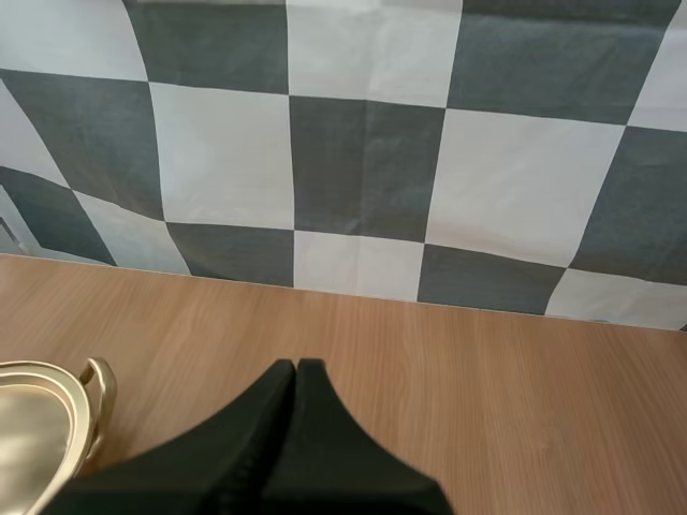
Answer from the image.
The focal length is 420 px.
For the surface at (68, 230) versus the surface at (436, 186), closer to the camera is the surface at (436, 186).
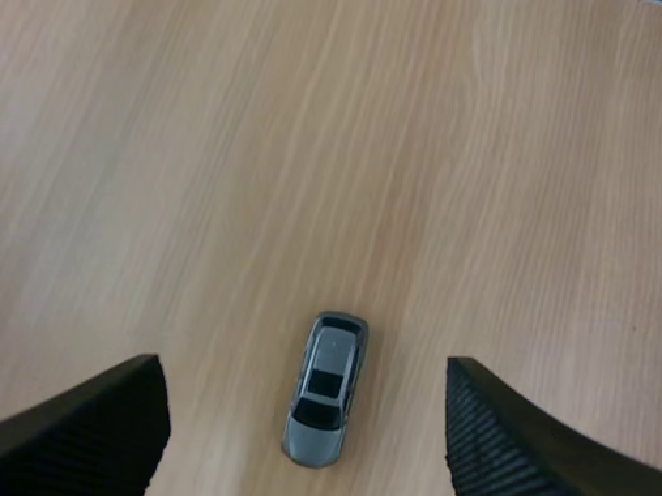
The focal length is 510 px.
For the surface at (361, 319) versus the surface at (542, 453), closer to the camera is the surface at (542, 453).
